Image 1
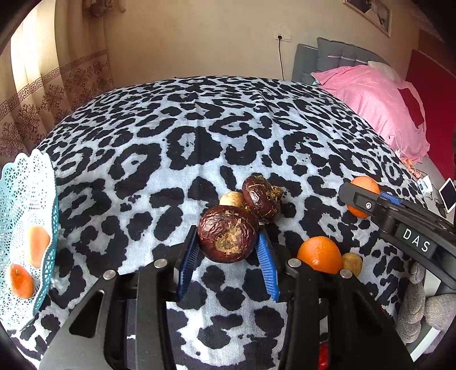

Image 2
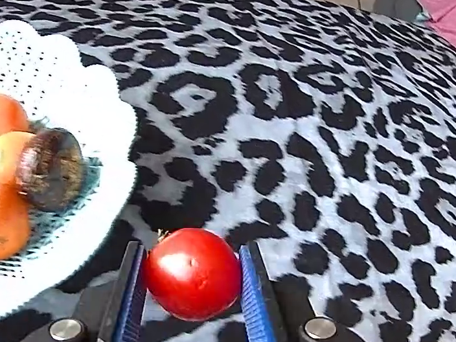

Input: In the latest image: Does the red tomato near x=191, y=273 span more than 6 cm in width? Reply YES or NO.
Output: NO.
